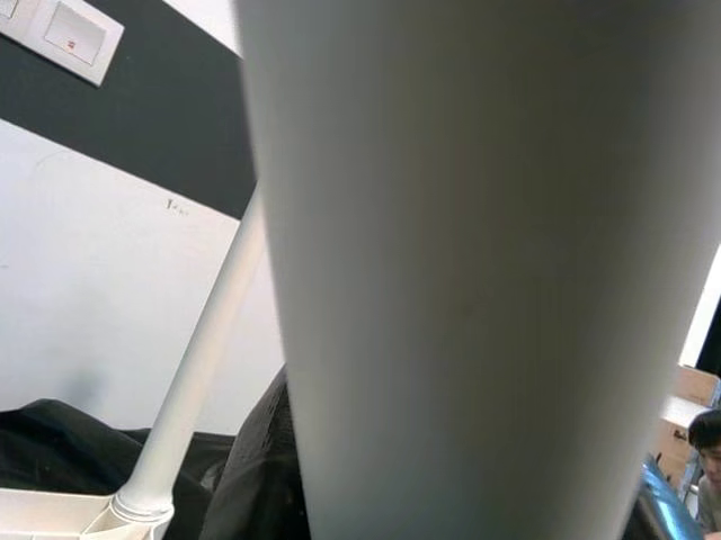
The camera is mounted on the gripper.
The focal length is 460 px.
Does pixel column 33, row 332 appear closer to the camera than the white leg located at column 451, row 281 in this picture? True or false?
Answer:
false
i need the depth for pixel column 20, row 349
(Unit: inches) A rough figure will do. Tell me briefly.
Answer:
Depth: 19in.
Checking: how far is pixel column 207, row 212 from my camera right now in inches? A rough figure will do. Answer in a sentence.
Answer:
The depth is 23in.
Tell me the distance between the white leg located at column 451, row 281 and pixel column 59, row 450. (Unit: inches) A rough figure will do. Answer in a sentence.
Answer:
It comes to 20in.
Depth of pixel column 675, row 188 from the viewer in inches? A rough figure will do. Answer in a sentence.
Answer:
Its depth is about 2in.
